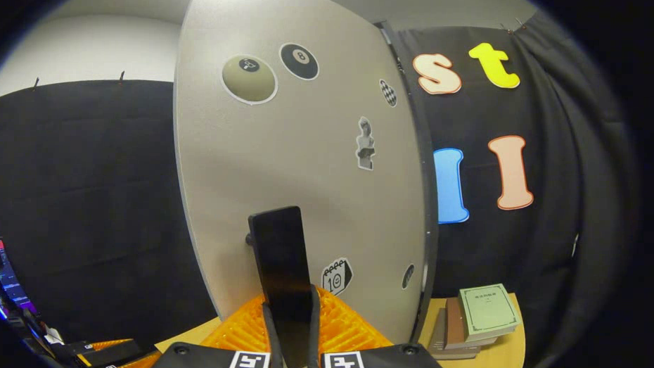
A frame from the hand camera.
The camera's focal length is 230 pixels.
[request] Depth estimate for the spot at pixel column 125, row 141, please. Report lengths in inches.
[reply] Approximately 24.9 inches.
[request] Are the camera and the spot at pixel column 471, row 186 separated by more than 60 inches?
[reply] No.
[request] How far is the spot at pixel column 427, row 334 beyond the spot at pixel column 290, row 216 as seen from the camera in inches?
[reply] Approximately 15.3 inches.
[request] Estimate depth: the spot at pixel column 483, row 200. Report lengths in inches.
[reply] Approximately 29.0 inches.
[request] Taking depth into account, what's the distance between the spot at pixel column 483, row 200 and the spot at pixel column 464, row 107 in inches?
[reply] Approximately 16.7 inches.
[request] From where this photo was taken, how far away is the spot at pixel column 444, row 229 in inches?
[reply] Approximately 31.0 inches.
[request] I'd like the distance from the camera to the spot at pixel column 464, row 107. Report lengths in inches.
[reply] Approximately 29.9 inches.
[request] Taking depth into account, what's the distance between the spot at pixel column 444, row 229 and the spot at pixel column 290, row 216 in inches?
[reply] Approximately 33.6 inches.
